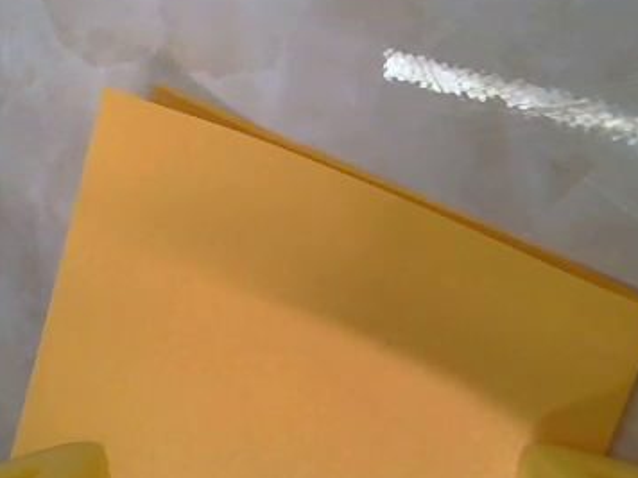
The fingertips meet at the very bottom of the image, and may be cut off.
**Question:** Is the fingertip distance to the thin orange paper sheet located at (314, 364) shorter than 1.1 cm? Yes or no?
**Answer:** No.

